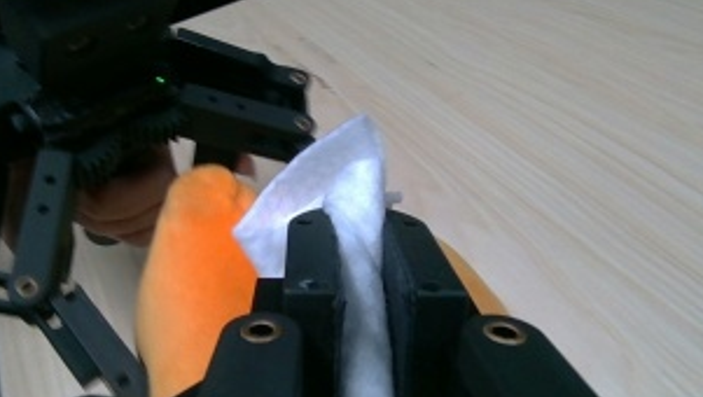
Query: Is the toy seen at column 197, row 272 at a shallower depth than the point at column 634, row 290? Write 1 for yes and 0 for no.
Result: 1
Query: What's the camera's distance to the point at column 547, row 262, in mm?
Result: 268mm
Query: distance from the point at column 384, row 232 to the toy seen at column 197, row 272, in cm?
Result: 4.3cm
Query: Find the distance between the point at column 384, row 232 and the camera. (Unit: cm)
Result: 10.1cm
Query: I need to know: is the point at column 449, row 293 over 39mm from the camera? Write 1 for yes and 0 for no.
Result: 1
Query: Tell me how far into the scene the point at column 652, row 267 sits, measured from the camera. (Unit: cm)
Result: 26.2cm
